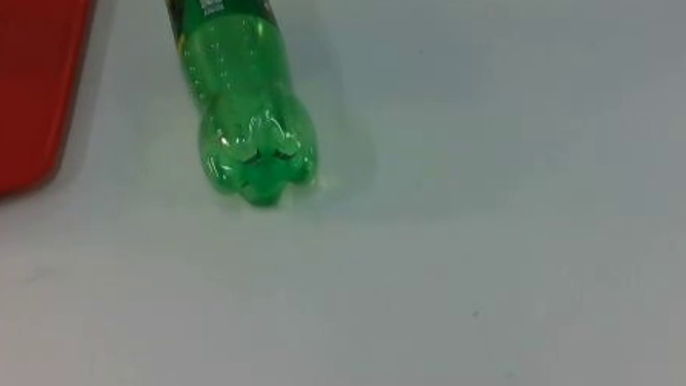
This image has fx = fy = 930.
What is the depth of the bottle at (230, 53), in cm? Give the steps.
True span ≈ 5.5 cm
Edge pixels: (185, 68), (280, 37)
Apparent span = √((280 - 185)² + (68 - 37)²) = 100 px
Depth = focal length × true span / apparent span = 930 × 5.5 / 100 = 51.1 cm
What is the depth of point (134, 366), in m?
0.443
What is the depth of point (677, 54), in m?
0.580
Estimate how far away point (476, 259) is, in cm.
48.1
